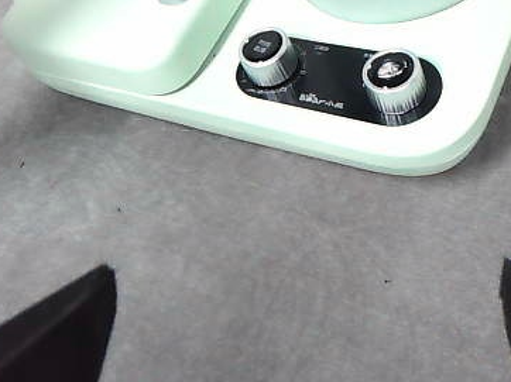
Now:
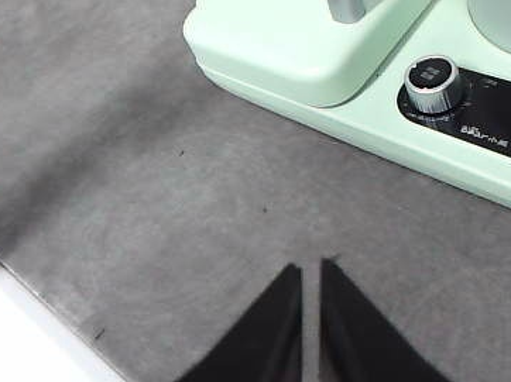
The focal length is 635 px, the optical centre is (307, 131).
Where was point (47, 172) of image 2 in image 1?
out of view
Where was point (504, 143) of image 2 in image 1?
[340, 105]
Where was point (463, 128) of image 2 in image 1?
[301, 97]
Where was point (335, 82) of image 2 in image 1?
[169, 67]
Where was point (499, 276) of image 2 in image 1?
[354, 234]
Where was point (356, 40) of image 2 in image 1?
[185, 21]
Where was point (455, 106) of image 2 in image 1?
[291, 76]
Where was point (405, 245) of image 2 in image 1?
[264, 220]
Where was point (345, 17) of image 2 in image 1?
out of view
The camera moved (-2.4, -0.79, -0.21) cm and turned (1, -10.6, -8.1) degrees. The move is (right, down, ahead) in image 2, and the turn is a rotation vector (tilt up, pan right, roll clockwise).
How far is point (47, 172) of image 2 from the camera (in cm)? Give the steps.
Match in image 1: out of view, so can't triangulate
Estimated depth ~ 58.4 cm
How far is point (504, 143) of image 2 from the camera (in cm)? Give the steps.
Match in image 1: (340, 105)
Lens distortion: small
Without the rotation = (340, 105) rotated by (-1, 10.6, 8.1) degrees = (463, 129)
Disparity in x = 463 - 504 = -41 px
Pixels from centre = 463 - 307 = 156 px
Depth = (focal length * move right - pixels from centre * move ahead) / disparity = (635 * (-2.4) - 156 * (-0.21)) / (-41) = (-1524 - (-32.76)) / (-41) = -1491.24 / (-41) = 36.4 cm
